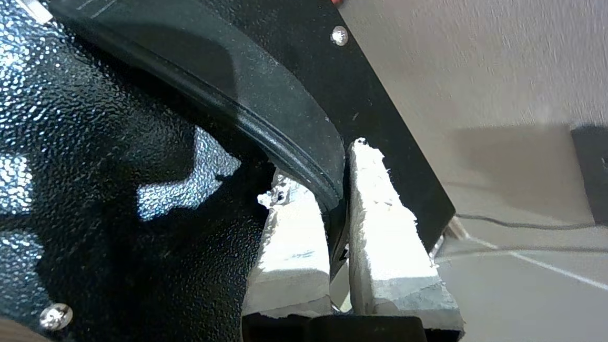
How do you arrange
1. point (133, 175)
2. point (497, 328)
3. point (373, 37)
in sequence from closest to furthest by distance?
point (133, 175), point (373, 37), point (497, 328)

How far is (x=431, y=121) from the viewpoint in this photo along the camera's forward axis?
416mm

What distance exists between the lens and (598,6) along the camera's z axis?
0.218 meters

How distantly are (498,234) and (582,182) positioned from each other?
0.231 meters

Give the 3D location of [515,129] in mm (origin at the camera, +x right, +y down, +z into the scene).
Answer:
(216, -43, 346)

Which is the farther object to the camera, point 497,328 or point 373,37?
point 497,328

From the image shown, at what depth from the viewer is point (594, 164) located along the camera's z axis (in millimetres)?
326

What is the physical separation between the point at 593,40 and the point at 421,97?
0.165 metres

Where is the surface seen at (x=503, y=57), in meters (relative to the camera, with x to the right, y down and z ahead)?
(0.167, -0.095, 0.286)

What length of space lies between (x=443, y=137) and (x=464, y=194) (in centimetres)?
14.2

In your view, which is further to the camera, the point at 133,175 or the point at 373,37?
the point at 373,37

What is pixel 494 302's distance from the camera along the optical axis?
0.625 metres

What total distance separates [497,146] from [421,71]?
0.127 metres

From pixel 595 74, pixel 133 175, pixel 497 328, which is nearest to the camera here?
pixel 133 175

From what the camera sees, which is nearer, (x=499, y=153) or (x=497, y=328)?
(x=499, y=153)

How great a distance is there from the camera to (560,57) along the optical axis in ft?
0.849

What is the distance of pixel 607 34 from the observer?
229mm

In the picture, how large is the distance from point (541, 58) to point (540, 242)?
35.3 cm

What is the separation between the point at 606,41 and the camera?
0.764 ft

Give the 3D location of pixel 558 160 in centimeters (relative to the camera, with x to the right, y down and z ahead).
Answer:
(26.2, -1.1, 34.8)

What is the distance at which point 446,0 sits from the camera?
271 mm

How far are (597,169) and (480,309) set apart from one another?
1.334 feet

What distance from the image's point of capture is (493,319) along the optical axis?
23.95 inches
